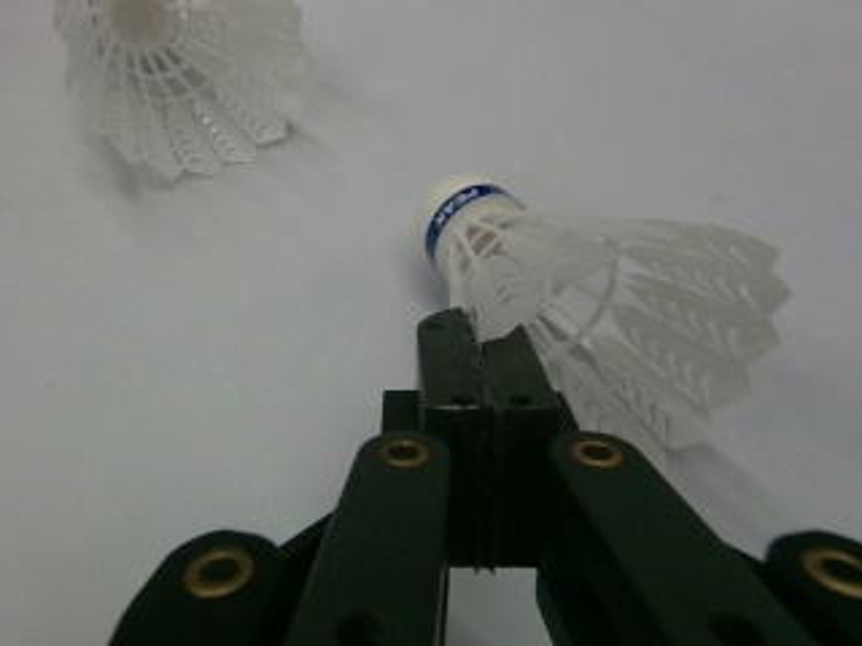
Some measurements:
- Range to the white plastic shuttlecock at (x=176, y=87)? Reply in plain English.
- The depth is 0.194 m.
